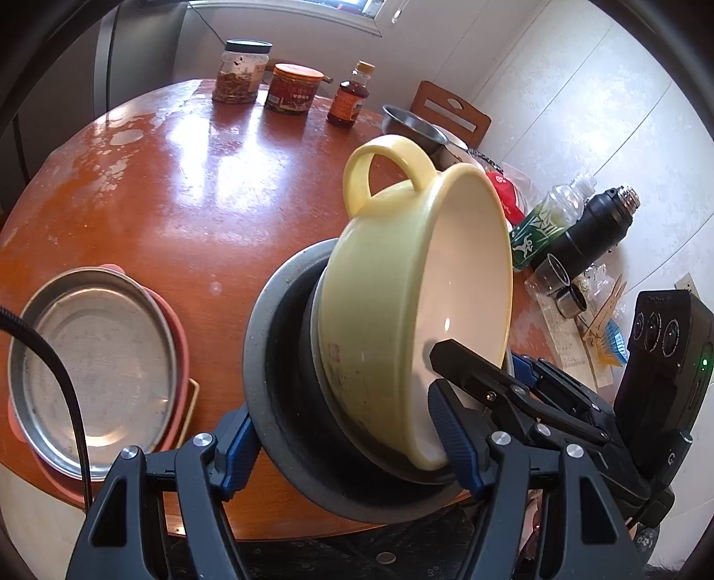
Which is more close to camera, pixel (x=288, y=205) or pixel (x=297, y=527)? pixel (x=297, y=527)
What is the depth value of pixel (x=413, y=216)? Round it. ~7 cm
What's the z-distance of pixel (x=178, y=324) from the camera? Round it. ~15 cm
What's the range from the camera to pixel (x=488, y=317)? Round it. ~14 cm
